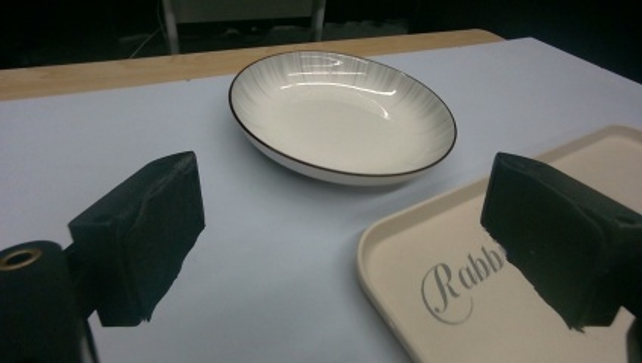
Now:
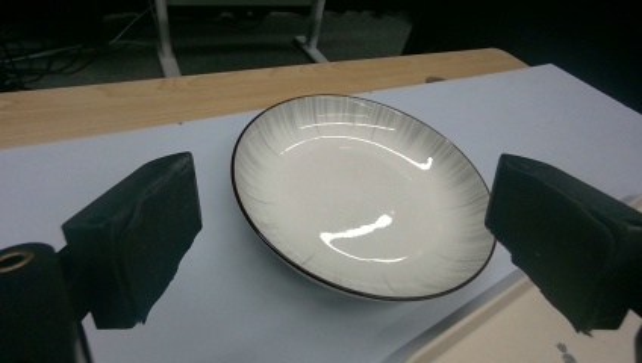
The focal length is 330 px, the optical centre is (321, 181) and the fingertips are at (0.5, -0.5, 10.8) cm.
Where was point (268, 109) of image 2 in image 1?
[260, 60]
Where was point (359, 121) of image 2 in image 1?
[341, 70]
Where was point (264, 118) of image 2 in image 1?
[256, 66]
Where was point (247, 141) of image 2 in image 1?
[242, 81]
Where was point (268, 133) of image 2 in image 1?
[260, 78]
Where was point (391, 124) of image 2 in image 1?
[370, 72]
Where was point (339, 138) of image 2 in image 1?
[323, 84]
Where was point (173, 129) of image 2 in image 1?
[181, 84]
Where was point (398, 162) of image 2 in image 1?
[377, 103]
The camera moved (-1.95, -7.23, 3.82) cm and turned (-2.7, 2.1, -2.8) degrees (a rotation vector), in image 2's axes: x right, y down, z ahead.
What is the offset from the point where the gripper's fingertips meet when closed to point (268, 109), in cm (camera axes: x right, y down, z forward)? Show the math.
In image 1: (260, 60)
Lens distortion: small
With the camera's turn undone = (260, 60) rotated by (2.7, -2.1, 2.8) degrees = (253, 38)
Shift in y = 38 - 109 = -71 px
Pixels from centre = 38 - 181 = -143 px
Depth = (focal length · move down - pixels from centre · move ahead) / shift = (330 · (-7.23) - (-143) · 3.82) / (-71) = (-2385.9 - (-546.26)) / (-71) = -1839.64 / (-71) = 25.9 cm
Right of the camera = (x - centre x) · depth / focal length = (268 - 321) · 25.9 / 330 = -4.2 cm
Down from the camera = (y - centre y) · depth / focal length = (109 - 181) · 25.9 / 330 = -5.7 cm
From the fingertips = (right, down, depth) - fingertips = (-4.2, -5.7, 25.9) - (0.5, -0.5, 10.8) = (-4.7, -5.2, 15.1) cm
Is that point where the fingertips would close? no
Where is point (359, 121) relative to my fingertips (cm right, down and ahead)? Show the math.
In image 1: (341, 70)
Lens distortion: small
With the camera's turn undone = (341, 70) rotated by (2.7, -2.1, 2.8) degrees = (335, 53)
Shift in y = 53 - 121 = -68 px
Pixels from centre = 53 - 181 = -128 px
Depth = (focal length · move down - pixels from centre · move ahead) / shift = (330 · (-7.23) - (-128) · 3.82) / (-68) = (-2385.9 - (-488.96)) / (-68) = -1896.94 / (-68) = 27.9 cm
Right of the camera = (x - centre x) · depth / focal length = (359 - 321) · 27.9 / 330 = 3.2 cm
Down from the camera = (y - centre y) · depth / focal length = (121 - 181) · 27.9 / 330 = -5.1 cm
From the fingertips = (right, down, depth) - fingertips = (3.2, -5.1, 27.9) - (0.5, -0.5, 10.8) = (2.7, -4.6, 17.1) cm
Is that point where the fingertips would close? no
